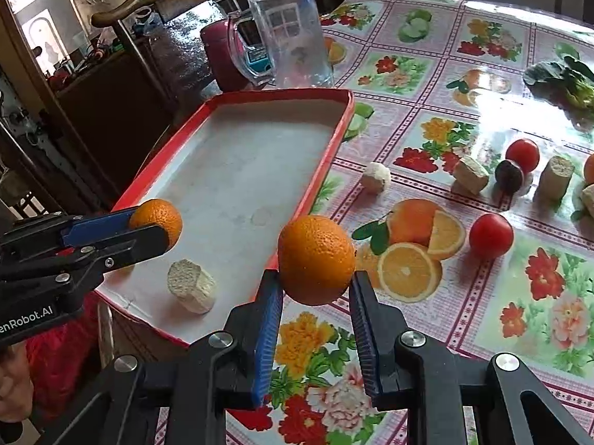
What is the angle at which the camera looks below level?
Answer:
approx. 49 degrees
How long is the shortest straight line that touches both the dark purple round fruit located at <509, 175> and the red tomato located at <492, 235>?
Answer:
approx. 5.0 cm
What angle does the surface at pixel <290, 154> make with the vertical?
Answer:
approx. 90 degrees
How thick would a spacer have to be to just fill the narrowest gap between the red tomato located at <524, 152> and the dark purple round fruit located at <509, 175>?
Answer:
approx. 0.9 cm
